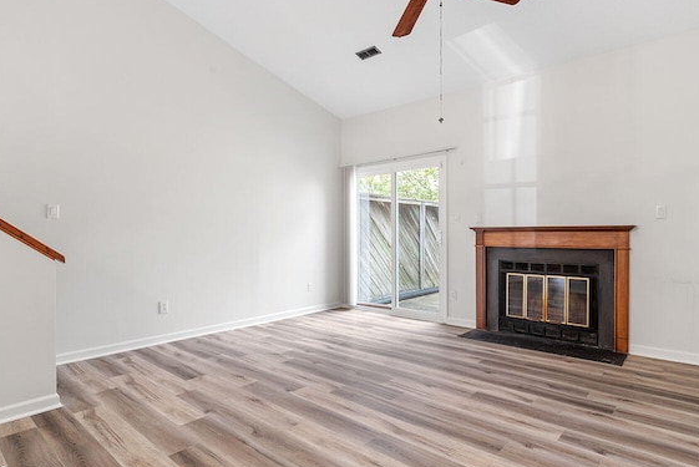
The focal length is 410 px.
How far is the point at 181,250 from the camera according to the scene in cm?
467

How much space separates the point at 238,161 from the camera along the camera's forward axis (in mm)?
5182

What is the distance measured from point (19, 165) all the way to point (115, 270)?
1207 millimetres

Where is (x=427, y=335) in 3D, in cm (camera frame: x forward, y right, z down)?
(466, 89, 115)

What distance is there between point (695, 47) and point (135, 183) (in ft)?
17.8

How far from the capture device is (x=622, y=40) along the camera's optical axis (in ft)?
12.4

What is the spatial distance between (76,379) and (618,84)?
5485mm

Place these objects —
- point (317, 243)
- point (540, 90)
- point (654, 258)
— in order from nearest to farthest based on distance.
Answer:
1. point (654, 258)
2. point (540, 90)
3. point (317, 243)

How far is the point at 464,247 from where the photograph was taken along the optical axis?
16.5ft

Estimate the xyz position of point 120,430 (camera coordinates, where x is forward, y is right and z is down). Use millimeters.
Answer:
(2506, -1350, 1161)

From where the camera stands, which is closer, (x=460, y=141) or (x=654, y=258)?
(x=654, y=258)

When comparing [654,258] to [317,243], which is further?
[317,243]

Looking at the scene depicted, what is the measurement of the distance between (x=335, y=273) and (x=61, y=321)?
11.6 ft

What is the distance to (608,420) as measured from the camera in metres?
2.49

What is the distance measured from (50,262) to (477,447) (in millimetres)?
2905

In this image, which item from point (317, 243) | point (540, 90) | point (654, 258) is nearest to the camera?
point (654, 258)

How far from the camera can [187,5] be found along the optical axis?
454 centimetres

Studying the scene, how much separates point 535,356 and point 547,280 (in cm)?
91

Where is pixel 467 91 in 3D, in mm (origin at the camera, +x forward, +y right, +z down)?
(4975, 1447, -1733)

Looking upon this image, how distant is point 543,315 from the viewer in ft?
14.2

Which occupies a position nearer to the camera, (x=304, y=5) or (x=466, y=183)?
(x=304, y=5)

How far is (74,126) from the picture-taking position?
3.94 m

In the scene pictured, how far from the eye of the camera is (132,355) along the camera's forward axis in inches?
161
